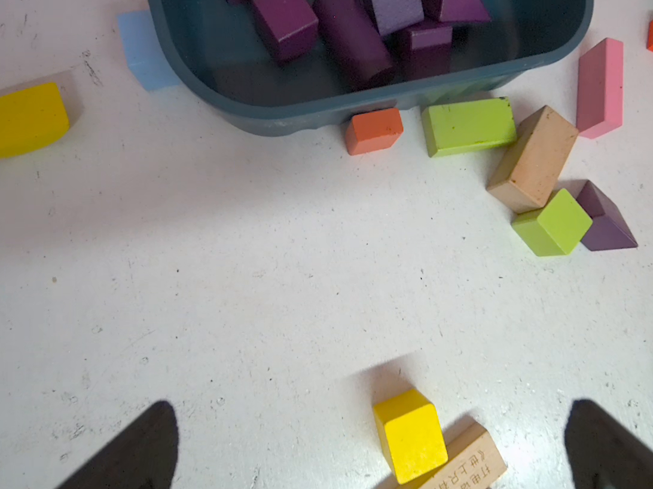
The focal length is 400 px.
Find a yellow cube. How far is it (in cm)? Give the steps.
Location: (411, 434)
Edges: (382, 447), (439, 422)
Size in the image = √((439 - 382)² + (447 - 422)²) = 62 px
Real size ≈ 3.2 cm
Depth = focal length · real size / size in the image = 400 · 3.2 / 62 = 20.6 cm
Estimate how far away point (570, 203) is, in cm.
25.1
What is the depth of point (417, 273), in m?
0.254
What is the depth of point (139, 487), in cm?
8.1
